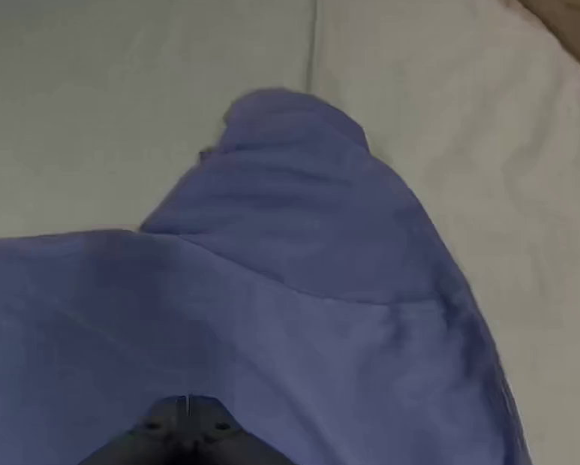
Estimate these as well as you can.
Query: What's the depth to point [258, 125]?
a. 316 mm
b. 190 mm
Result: a.
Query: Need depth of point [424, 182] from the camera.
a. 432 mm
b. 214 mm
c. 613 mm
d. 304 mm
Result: d.
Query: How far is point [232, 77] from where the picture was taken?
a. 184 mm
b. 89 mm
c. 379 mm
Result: c.
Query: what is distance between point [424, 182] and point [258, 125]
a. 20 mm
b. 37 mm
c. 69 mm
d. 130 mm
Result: d.
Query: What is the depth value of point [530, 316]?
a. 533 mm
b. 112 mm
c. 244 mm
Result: c.
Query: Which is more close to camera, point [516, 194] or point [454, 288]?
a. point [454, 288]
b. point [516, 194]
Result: a.
